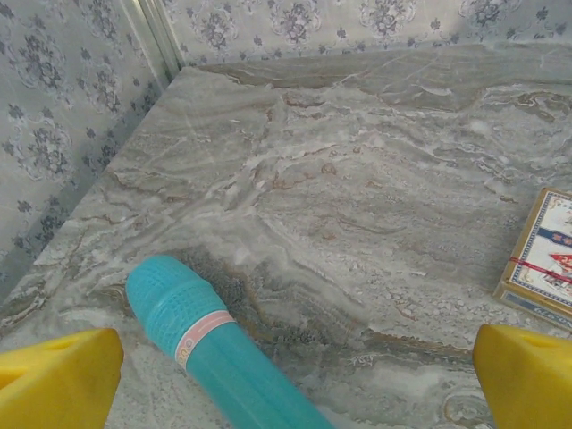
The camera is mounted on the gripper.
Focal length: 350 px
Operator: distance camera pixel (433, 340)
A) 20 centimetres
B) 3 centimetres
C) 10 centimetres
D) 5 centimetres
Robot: A)
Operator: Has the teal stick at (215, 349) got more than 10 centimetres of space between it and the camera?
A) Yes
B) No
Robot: A)
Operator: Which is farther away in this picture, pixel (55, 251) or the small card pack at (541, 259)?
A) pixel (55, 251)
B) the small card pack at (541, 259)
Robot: A)
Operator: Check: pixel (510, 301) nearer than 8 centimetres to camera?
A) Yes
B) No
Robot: B)
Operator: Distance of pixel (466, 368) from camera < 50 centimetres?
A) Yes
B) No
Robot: A)
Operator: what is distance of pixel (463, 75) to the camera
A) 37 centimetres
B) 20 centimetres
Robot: A)
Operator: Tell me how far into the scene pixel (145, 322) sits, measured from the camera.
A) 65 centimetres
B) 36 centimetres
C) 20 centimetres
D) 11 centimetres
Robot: C)
